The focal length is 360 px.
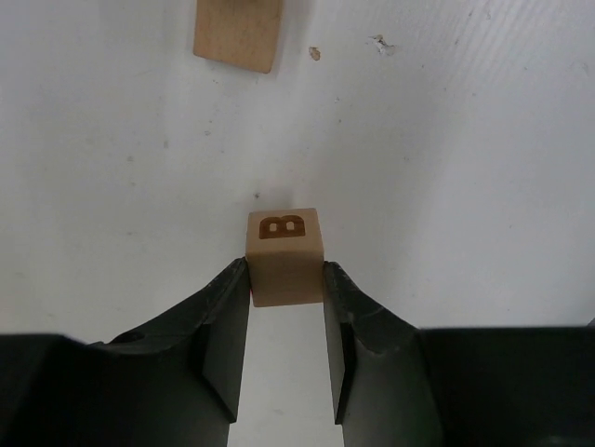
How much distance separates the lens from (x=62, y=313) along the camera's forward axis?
22.9cm

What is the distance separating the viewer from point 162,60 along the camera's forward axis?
5.89 inches

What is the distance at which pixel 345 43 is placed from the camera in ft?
0.48

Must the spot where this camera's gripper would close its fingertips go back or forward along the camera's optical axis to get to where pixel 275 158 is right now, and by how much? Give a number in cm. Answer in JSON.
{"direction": "forward", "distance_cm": 2.2}

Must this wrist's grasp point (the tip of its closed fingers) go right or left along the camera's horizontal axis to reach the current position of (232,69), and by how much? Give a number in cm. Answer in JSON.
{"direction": "left", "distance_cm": 2.2}

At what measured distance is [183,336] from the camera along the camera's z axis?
0.07 meters

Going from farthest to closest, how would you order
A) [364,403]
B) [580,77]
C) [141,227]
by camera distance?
[141,227]
[580,77]
[364,403]

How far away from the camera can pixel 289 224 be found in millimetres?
148

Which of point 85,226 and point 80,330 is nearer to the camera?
point 85,226

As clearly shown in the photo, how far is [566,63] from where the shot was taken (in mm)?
147

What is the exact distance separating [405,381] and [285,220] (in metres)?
0.11

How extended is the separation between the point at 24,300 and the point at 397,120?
24.1 centimetres

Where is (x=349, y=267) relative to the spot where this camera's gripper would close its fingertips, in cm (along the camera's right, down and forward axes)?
(3.3, 0.6, 5.5)

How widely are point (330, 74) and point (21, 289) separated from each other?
0.22 m

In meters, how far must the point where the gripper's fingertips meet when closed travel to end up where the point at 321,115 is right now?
0.07

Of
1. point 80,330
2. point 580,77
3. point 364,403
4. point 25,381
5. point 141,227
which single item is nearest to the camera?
point 25,381

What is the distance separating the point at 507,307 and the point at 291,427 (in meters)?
0.19

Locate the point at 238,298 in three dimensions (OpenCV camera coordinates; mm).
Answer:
(-20, 23, 121)

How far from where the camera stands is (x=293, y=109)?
0.16 metres

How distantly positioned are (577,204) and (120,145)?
226 millimetres

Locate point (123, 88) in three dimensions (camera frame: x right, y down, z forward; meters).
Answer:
(-0.076, -0.061, 0.156)

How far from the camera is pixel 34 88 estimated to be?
156 mm

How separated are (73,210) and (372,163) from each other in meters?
0.15

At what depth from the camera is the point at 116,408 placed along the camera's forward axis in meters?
0.05

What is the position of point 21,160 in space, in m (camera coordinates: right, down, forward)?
(-0.135, -0.033, 0.174)

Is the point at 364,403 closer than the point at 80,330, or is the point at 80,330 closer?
the point at 364,403

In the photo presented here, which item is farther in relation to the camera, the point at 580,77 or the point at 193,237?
the point at 193,237
